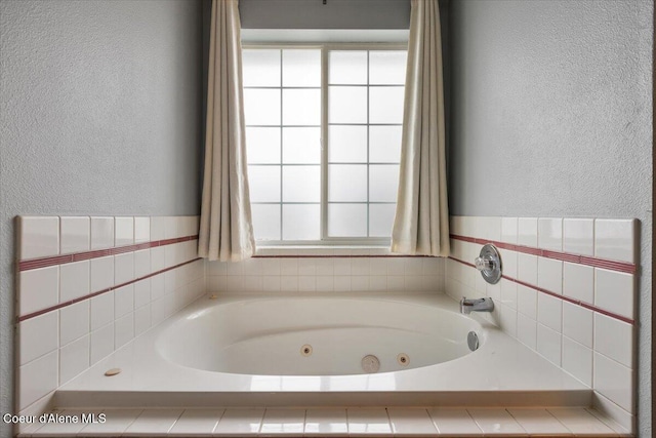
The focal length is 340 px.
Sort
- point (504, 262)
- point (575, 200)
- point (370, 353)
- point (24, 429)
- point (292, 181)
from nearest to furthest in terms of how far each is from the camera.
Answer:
1. point (24, 429)
2. point (575, 200)
3. point (504, 262)
4. point (370, 353)
5. point (292, 181)

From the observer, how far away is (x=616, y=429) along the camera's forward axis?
0.83 meters

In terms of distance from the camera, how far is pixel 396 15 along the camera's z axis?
82.4 inches

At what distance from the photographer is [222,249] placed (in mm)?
1927

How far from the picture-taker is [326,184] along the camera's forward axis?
2.24 metres

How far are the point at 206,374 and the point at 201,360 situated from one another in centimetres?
62

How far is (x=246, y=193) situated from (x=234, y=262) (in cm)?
42

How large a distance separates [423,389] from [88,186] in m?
1.18

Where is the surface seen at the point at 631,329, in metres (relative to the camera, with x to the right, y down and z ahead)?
(0.74, 0.27, 0.82)

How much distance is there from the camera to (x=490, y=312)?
5.07 ft

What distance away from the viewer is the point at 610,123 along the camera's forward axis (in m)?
0.90

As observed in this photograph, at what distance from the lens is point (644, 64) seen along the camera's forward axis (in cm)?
81

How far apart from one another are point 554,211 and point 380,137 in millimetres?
1325

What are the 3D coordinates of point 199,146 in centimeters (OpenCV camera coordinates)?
(-79, -45, 209)

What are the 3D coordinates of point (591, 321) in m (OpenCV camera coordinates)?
(0.74, 0.29, 0.96)

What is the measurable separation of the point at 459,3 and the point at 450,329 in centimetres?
182

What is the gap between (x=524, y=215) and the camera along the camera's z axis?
130cm

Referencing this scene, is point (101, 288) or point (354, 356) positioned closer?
point (101, 288)

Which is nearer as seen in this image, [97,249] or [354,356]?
[97,249]

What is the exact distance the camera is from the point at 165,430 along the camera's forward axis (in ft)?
2.66

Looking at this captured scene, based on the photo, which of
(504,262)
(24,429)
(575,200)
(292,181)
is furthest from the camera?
(292,181)

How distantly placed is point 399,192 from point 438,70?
2.46 feet

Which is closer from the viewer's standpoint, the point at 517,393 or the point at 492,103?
the point at 517,393
